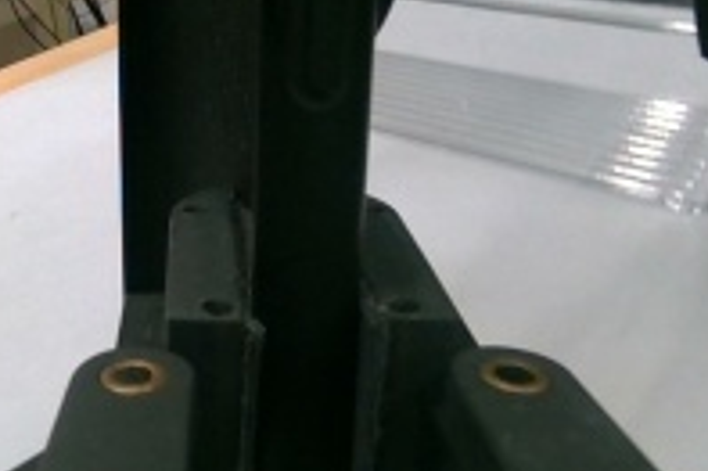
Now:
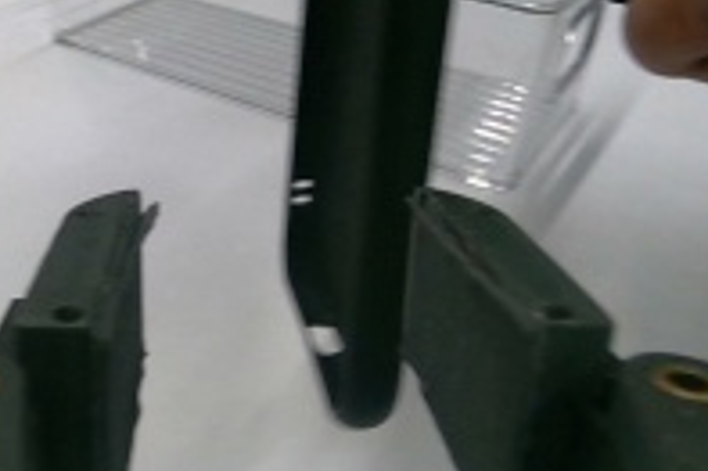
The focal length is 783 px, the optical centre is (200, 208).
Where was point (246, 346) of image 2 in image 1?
hidden
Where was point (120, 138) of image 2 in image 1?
hidden
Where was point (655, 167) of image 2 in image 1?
out of view
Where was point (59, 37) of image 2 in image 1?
hidden
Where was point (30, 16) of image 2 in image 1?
hidden
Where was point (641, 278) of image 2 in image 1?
out of view
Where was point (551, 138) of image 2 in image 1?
out of view
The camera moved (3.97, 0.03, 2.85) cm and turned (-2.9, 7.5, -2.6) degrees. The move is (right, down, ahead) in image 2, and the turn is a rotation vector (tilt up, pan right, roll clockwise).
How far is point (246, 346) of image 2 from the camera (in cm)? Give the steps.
In image 1: hidden, so can't triangulate
Depth ≈ 22.8 cm
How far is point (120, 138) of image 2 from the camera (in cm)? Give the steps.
In image 1: hidden, so can't triangulate
Depth ≈ 33.1 cm
